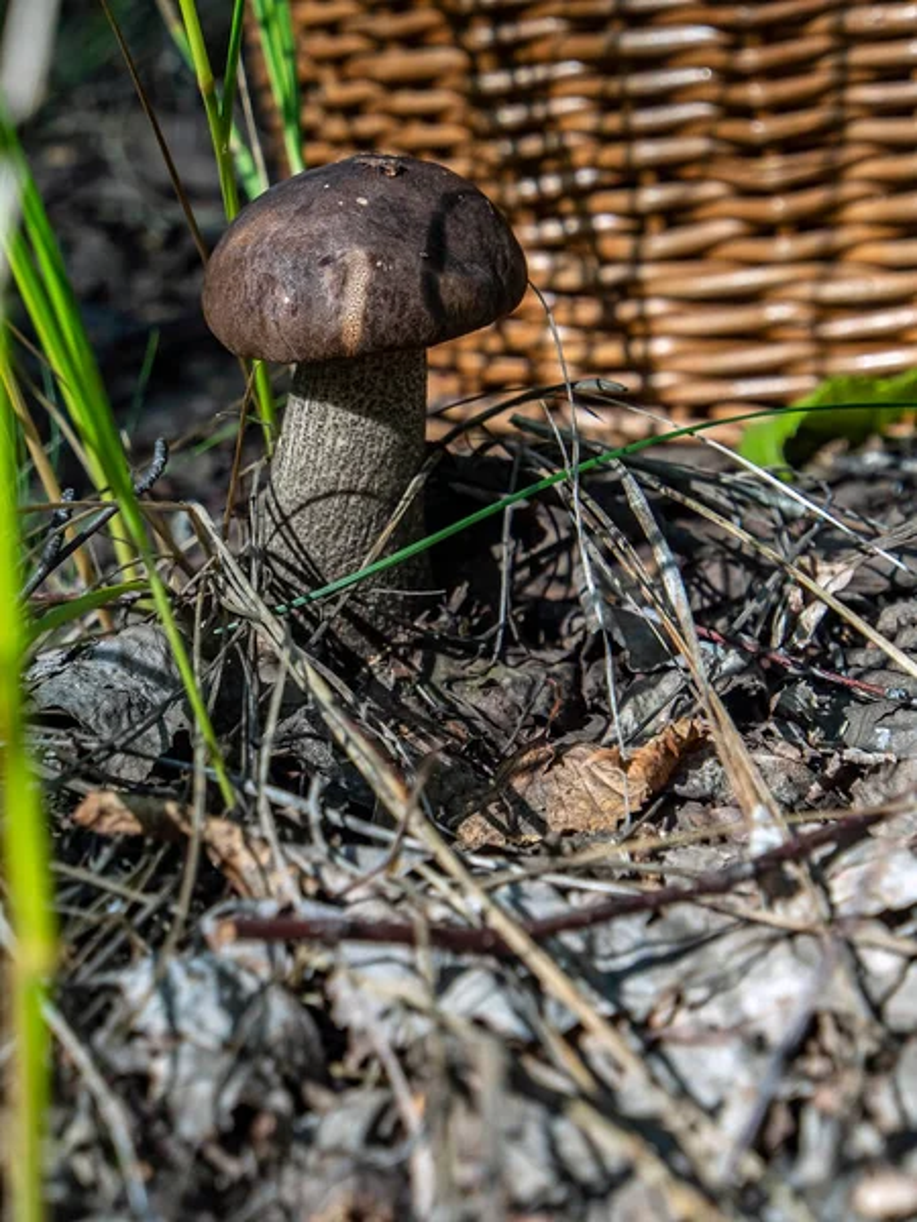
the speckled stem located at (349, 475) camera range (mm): 431
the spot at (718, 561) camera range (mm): 469
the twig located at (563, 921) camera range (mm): 329
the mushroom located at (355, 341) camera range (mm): 380
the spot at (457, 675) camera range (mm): 435
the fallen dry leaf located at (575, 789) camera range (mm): 405
